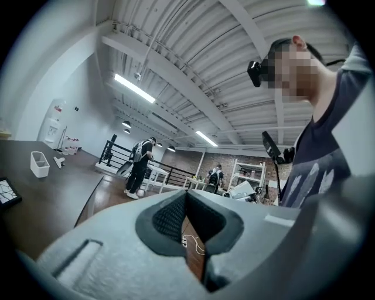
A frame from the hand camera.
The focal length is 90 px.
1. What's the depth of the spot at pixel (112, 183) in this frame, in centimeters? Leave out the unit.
182.5
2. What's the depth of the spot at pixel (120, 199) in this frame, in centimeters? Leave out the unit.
141.4
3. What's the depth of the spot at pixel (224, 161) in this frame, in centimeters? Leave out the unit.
392.0
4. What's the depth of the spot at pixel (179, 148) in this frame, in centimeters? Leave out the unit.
581.1
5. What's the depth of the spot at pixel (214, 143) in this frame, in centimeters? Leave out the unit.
333.4
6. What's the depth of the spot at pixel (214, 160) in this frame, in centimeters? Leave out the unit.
433.2
